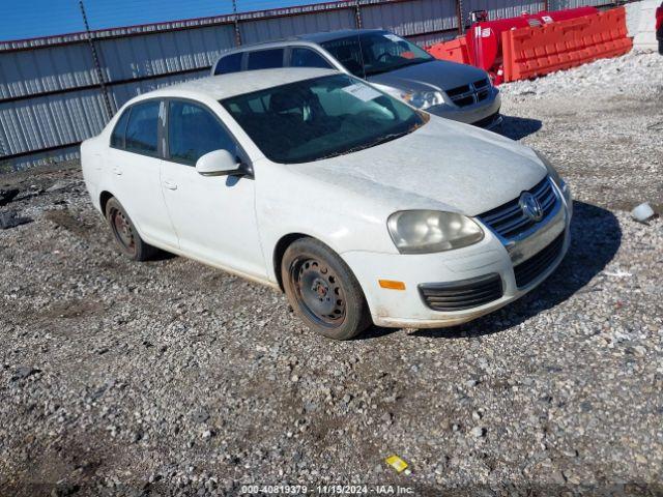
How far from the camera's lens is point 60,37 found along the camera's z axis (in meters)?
13.8

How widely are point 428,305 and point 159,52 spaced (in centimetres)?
1324

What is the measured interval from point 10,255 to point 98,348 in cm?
315

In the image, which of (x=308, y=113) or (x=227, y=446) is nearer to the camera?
(x=227, y=446)

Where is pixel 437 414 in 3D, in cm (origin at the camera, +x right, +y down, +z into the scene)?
(56, 87, 322)

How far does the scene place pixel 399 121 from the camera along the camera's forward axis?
4.79m

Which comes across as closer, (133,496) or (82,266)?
(133,496)

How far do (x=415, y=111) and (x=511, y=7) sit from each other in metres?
18.7

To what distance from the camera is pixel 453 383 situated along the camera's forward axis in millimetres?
3447

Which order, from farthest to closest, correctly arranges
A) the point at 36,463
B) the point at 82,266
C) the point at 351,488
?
1. the point at 82,266
2. the point at 36,463
3. the point at 351,488

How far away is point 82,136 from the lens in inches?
565

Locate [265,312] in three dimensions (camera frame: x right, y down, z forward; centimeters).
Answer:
(-50, 48, 466)

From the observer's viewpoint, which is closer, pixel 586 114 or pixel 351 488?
pixel 351 488

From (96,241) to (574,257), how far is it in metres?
5.07

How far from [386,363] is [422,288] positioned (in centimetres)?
56

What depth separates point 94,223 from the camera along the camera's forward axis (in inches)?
303

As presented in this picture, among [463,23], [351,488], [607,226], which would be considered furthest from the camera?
[463,23]

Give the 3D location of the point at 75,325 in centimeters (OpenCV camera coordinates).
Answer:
(-209, 63, 499)

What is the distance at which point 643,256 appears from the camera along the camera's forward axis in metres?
4.54

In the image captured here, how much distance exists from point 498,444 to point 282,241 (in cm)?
185

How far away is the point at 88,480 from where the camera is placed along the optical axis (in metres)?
3.16

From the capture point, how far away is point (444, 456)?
295cm

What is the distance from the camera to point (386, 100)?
5039 millimetres
